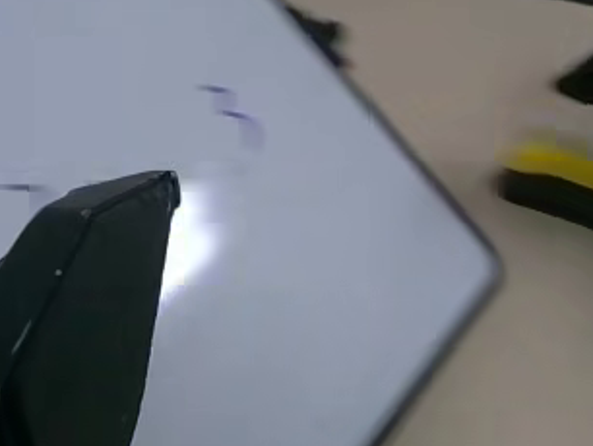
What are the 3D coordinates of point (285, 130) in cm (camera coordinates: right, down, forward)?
(-0.4, -3.4, 28.3)

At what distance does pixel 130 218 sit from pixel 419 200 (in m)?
0.218

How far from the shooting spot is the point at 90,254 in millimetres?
76

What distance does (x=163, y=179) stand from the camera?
0.343ft

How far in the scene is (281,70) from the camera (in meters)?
0.297

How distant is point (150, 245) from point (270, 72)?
20.7 cm

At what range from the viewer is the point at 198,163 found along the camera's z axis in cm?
25.9

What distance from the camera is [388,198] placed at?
29.0cm

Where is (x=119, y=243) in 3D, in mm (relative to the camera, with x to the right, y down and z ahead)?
(-19, 2, 84)

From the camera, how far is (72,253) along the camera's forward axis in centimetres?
7.3

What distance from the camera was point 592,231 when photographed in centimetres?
38.6

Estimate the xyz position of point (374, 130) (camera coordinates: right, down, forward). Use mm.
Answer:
(32, -37, 304)

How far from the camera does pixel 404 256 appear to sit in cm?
28.0

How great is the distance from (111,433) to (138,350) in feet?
0.040

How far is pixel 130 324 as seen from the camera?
9.0cm
